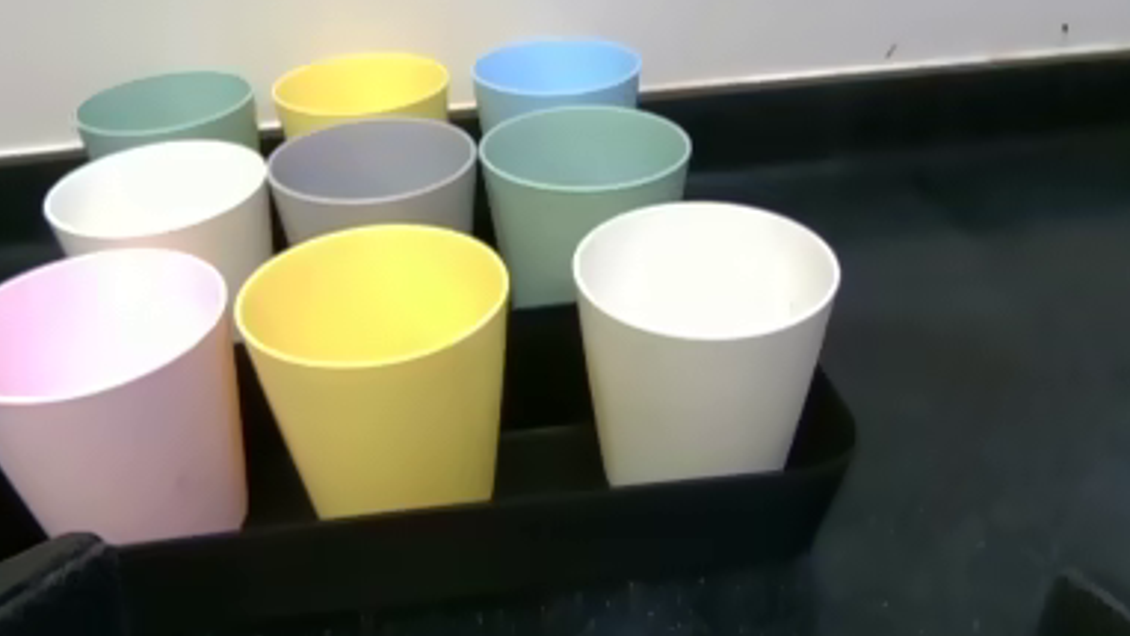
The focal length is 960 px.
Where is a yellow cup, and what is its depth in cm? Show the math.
Pixel: (374, 309)
Edge pixels: (363, 230), (395, 509)
Apparent size = sqrt((395 - 363)^2 + (509 - 230)^2) = 281 px
True size ≈ 8.5 cm
Depth = focal length * true size / apparent size = 960 * 8.5 / 281 = 29.0 cm
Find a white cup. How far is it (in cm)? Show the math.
Pixel: (708, 279)
Edge pixels: (700, 201), (726, 475)
Apparent size = sqrt((726 - 700)^2 + (475 - 201)^2) = 275 px
True size ≈ 8.4 cm
Depth = focal length * true size / apparent size = 960 * 8.4 / 275 = 29.3 cm
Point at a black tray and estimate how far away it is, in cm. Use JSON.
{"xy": [563, 533], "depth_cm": 27.0}
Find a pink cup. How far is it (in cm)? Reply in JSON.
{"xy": [84, 359], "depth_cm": 28.1}
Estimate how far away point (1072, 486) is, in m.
0.31
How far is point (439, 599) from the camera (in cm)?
28.1
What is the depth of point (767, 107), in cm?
49.4
